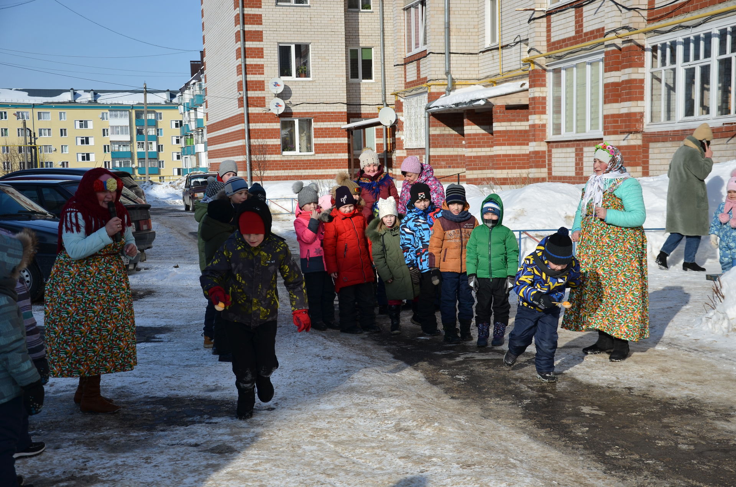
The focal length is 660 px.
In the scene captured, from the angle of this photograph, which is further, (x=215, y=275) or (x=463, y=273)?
(x=463, y=273)

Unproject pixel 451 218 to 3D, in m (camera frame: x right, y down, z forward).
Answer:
(0.91, -0.27, 7.17)

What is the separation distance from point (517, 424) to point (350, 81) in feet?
94.3

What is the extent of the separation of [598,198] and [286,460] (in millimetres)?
3785

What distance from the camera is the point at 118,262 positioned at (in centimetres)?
506

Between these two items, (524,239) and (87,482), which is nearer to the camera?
(87,482)

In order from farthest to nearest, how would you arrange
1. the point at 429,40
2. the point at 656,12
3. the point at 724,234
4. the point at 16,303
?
the point at 429,40 → the point at 656,12 → the point at 724,234 → the point at 16,303

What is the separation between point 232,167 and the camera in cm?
726

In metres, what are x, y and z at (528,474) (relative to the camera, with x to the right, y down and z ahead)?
(0.92, 1.33, 3.82)

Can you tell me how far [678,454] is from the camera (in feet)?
13.7

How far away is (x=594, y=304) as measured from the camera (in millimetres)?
6203

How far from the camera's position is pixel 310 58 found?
3072 centimetres

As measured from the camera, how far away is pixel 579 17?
1661 centimetres

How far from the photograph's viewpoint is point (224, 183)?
279 inches

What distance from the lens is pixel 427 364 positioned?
636 cm

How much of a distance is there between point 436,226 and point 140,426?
3739mm

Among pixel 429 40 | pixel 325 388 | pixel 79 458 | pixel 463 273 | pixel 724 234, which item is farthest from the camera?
pixel 429 40

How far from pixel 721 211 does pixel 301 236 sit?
19.2 ft

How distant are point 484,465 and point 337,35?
29286mm

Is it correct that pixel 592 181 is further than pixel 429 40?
No

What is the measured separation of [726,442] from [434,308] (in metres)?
4.00

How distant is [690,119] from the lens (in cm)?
1417

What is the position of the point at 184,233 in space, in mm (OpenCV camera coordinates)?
(-5197, -287, 18750)
